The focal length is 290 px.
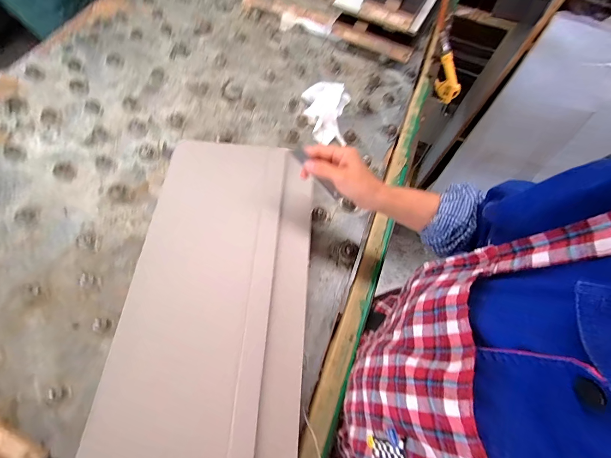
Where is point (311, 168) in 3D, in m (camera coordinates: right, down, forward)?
(0.008, -0.086, 0.412)

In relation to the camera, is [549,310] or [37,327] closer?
[549,310]

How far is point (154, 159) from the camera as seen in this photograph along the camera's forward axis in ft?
1.86

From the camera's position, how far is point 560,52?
0.80 metres

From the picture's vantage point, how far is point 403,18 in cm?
65.3

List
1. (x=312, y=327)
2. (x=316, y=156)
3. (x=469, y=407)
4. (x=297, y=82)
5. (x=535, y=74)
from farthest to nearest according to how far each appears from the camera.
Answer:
(x=535, y=74), (x=297, y=82), (x=312, y=327), (x=316, y=156), (x=469, y=407)

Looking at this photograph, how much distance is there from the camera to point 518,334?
0.20 m

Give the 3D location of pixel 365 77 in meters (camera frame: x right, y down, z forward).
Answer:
(0.146, -0.369, 0.705)

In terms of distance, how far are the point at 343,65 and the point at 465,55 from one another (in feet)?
3.47

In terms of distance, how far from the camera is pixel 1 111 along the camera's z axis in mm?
596

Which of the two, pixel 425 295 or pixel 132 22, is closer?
pixel 425 295

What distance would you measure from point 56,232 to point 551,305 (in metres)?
0.67

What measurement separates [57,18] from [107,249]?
2.10 m

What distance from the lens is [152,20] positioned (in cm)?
74.6

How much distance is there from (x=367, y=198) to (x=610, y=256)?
25.2 centimetres

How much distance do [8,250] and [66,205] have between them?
108 millimetres

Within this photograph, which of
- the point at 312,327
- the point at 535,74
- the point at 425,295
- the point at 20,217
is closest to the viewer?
the point at 425,295

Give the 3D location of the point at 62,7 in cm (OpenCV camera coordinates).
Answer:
(-140.9, -128.6, 168.0)

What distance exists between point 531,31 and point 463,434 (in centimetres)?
106.0

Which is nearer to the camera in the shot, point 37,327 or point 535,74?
point 37,327

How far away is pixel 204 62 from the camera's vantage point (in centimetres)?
69.6

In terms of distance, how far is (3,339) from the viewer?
422 mm

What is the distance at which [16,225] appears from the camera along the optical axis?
0.50 metres
